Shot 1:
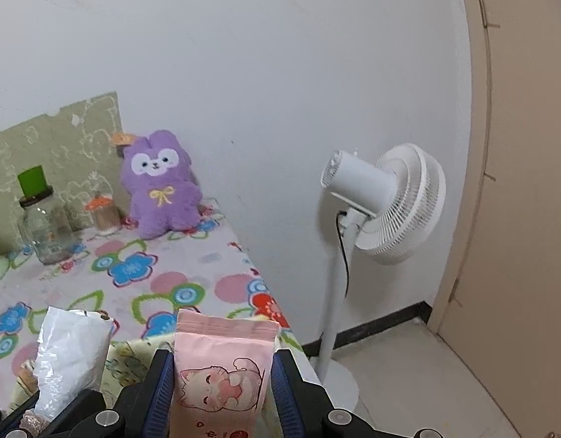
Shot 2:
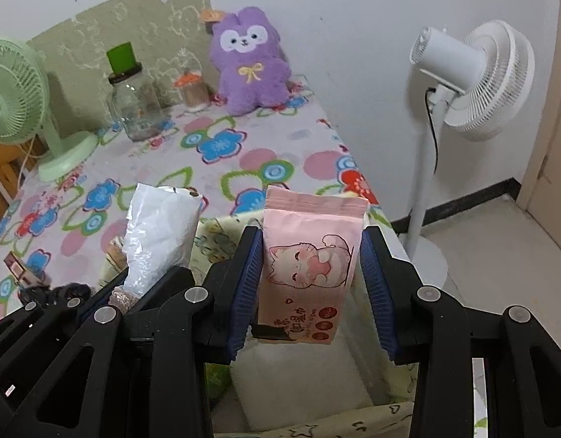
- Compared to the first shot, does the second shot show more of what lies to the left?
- yes
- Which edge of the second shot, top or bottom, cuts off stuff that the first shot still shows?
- top
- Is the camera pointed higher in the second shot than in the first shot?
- no
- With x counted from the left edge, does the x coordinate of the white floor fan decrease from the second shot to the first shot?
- yes
